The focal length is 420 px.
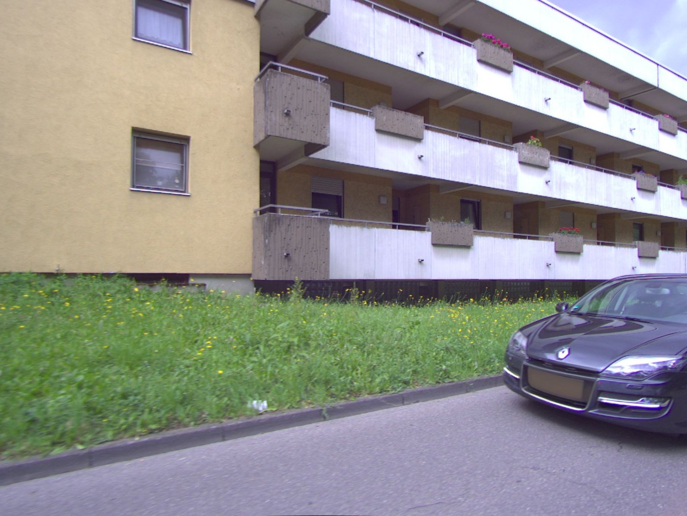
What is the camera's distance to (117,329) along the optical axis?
5192 mm

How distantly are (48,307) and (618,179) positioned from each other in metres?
19.7

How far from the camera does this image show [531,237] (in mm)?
17104

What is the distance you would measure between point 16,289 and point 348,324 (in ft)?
16.2

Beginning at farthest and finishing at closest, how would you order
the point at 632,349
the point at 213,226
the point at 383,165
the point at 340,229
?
1. the point at 383,165
2. the point at 340,229
3. the point at 213,226
4. the point at 632,349

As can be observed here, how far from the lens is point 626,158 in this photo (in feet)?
69.3

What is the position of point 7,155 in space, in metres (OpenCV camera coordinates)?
(-5.47, -1.61, 6.63)

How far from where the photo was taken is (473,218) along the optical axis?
602 inches

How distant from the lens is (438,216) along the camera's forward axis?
46.4ft

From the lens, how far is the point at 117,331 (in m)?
5.18

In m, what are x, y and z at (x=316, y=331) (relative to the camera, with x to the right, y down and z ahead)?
(-0.40, 1.01, 6.03)

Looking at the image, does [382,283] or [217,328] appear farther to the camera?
[382,283]

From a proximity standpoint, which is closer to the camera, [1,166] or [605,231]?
[1,166]

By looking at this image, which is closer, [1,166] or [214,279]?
[1,166]

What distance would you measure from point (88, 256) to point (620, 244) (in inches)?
738

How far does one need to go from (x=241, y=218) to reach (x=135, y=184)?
2118 mm

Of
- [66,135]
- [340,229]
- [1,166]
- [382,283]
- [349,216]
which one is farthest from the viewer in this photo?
[382,283]

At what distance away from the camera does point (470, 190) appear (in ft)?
49.3

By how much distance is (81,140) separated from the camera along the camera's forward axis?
23.7ft

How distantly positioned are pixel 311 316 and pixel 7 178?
5.38 m

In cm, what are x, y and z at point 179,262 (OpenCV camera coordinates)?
(-320, 8, 808)

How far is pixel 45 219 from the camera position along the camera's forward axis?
6.91 meters

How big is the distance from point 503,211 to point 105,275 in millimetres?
13357
